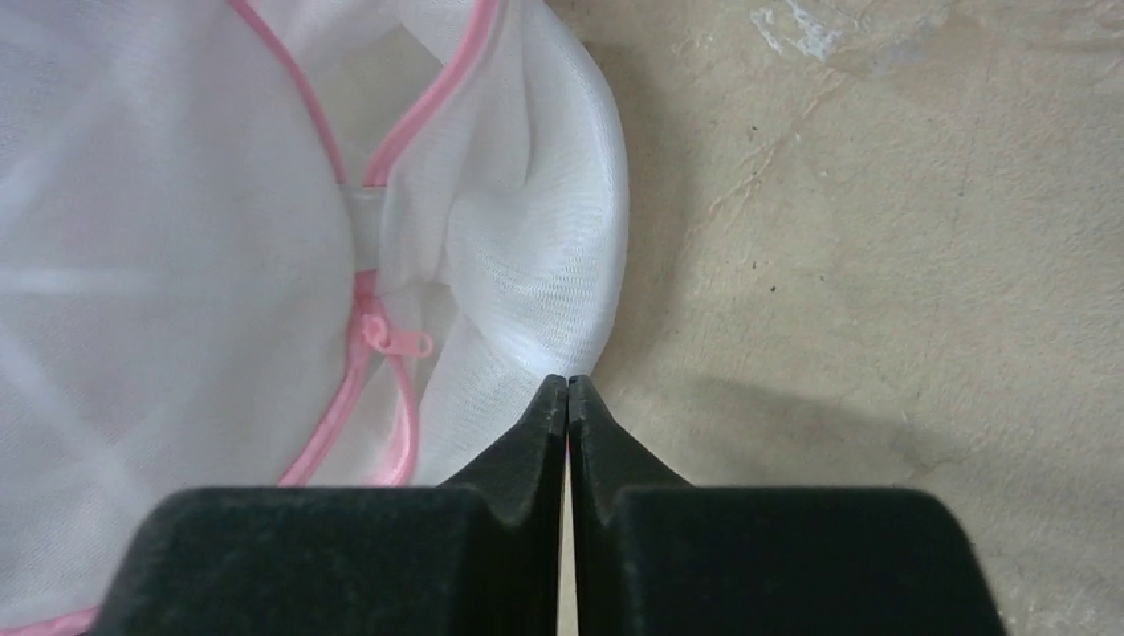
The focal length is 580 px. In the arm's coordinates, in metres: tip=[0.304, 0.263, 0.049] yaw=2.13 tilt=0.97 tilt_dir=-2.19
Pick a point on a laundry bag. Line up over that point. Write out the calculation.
Laundry bag: at (314, 219)
Spot straight below the gripper: (627, 372)
Error right in the picture ≈ -0.081 m
Error up in the picture ≈ 0.048 m
Picture right, in the arm's axes = (cos(yaw), sin(yaw)) = (cos(2.13), sin(2.13)) = (-0.531, 0.848)
Picture up, in the arm's axes = (-sin(yaw), cos(yaw)) = (-0.848, -0.531)
Move = error right · picture right + error up · picture up = -0.081 · (-0.531, 0.848) + 0.048 · (-0.848, -0.531) = (0.002, -0.094) m
Goal = tip + move = (0.304, 0.263) + (0.002, -0.094) = (0.306, 0.169) m
Distance to move = √(0.002² + (-0.094)²) = 0.094 m
Lined up already (within 0.02 m)? 0.094 ≥ 0.02, so no
